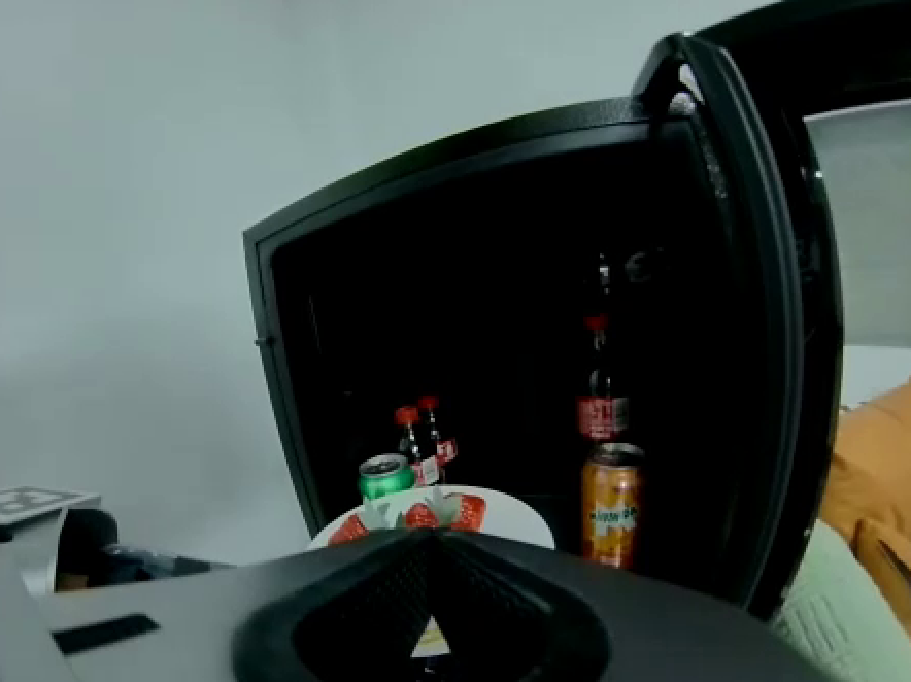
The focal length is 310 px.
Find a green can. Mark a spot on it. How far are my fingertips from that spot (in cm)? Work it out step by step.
Where the fingertips would meet: pixel (417, 529), depth ≈ 10.7 cm
Green can: pixel (384, 476), depth ≈ 30.1 cm
Ahead = object depth - fingertip depth = 30.1 - 10.7 = 19.4 cm
Right of the fingertips ≈ -4.5 cm
Down from the fingertips ≈ 4.1 cm
Total distance = sqrt(ahead^2 + right^2 + down^2) = sqrt(19.4^2 + (-4.5)^2 + 4.1^2) = 20.3 cm
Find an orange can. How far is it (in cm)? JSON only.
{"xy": [613, 503], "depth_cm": 23.7}
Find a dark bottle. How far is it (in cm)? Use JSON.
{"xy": [604, 384], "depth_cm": 28.8}
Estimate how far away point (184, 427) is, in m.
0.423
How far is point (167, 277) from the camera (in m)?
0.399
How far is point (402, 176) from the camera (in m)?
0.187
